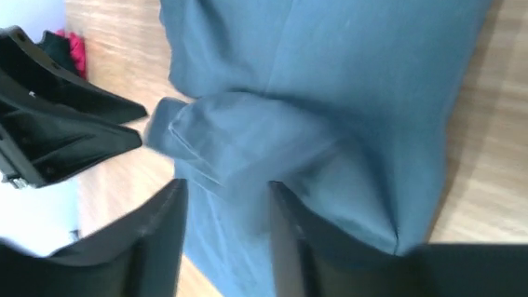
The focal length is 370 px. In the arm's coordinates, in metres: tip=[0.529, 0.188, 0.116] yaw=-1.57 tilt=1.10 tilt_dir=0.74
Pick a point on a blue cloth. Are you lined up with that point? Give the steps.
Blue cloth: pixel (321, 36)
Spot straight below the gripper: (331, 166)
Error right in the picture: about -0.026 m
Error up in the picture: about 0.070 m
Picture right, in the arm's axes = (cos(yaw), sin(yaw)) = (cos(-1.57), sin(-1.57)) = (0.001, -1.000)
Picture up, in the arm's axes = (-sin(yaw), cos(yaw)) = (1.000, 0.001)
Move = error right * picture right + error up * picture up = -0.026 * (0.001, -1.000) + 0.070 * (1.000, 0.001) = (0.070, 0.026) m
New position = tip + move = (0.529, 0.188) + (0.070, 0.026) = (0.599, 0.214) m
Distance to move = sqrt(0.070^2 + 0.026^2) = 0.075 m
Lined up (within 0.02 m)? 0.075 >= 0.02, so no
